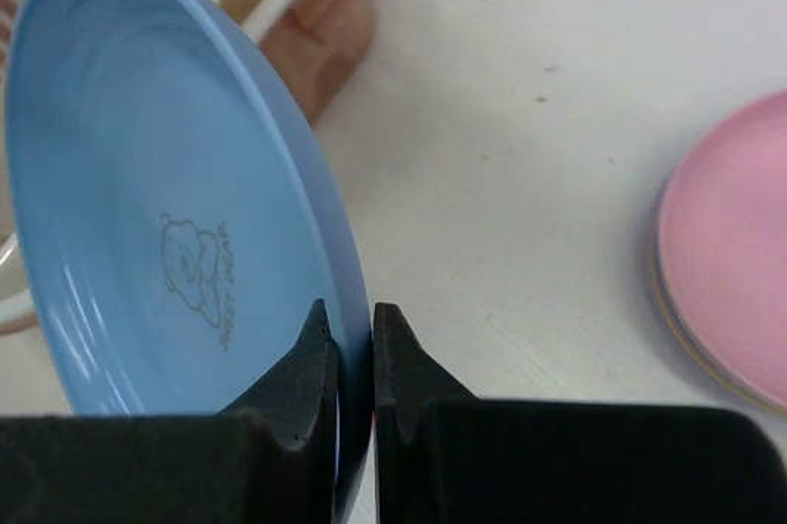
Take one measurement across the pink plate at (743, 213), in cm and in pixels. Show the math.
True size ≈ 16.0 cm
Edge pixels: (742, 111), (742, 383)
Size in pixels = 383 - 111 = 272 px
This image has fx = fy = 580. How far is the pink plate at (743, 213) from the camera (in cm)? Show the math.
Distance from the camera = focal length × true size / size in pixels = 580 × 16.0 / 272 = 34.1 cm
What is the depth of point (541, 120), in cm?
44.5
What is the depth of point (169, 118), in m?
0.187
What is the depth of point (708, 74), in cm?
42.6
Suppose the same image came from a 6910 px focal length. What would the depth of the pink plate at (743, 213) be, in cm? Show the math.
Distance from the camera = focal length × true size / size in pixels = 6910 × 16.0 / 272 = 406.5 cm
